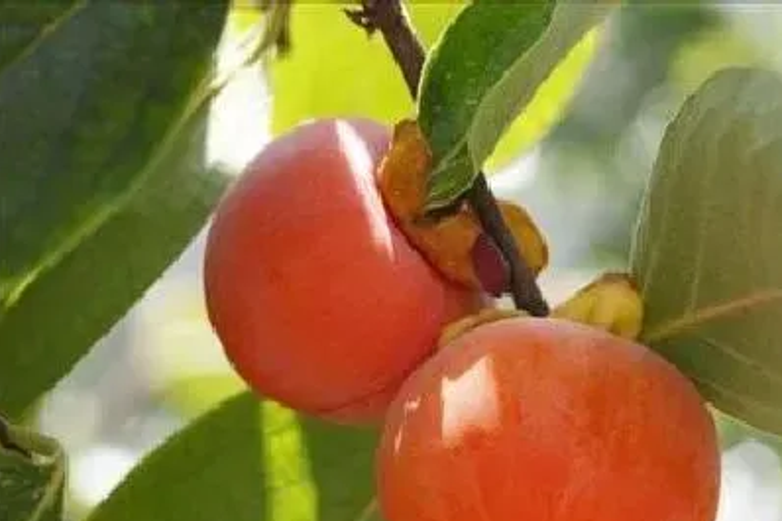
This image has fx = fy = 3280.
- Find the real distance, not the image one, between the point at x=167, y=65 and the persimmon at x=547, y=478. In cm, please.
- roughly 10.8 cm
- I want to know how far the persimmon at x=547, y=478 is from the camera. In cm, please.
- Estimated at 63.9 cm.
- Please determine whether the point at x=281, y=490 is closer to the camera than the point at x=167, y=65.
- nope
- The point at x=694, y=227 — depth (cm)?
- The camera is 70.0 cm from the point at x=694, y=227.
- Give me the range from the camera to the point at x=315, y=217. In cm, please.
- It's 71.0 cm away.
